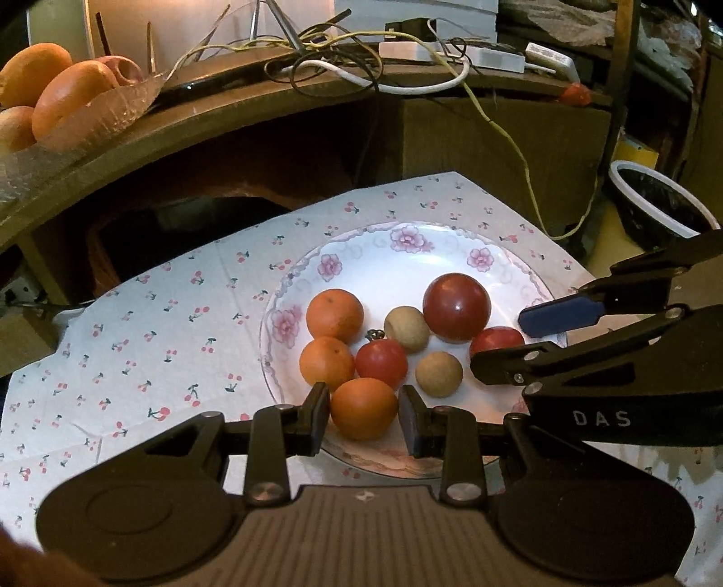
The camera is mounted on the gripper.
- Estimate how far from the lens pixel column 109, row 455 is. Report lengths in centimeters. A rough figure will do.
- 16 cm
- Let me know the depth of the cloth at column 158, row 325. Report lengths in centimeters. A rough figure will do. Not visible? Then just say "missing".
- 24 cm
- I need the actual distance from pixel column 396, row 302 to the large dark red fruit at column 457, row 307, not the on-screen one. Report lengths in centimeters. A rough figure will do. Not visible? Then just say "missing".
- 6 cm
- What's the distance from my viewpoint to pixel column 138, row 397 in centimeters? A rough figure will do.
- 19 cm
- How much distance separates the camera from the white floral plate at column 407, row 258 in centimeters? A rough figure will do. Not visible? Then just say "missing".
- 25 cm
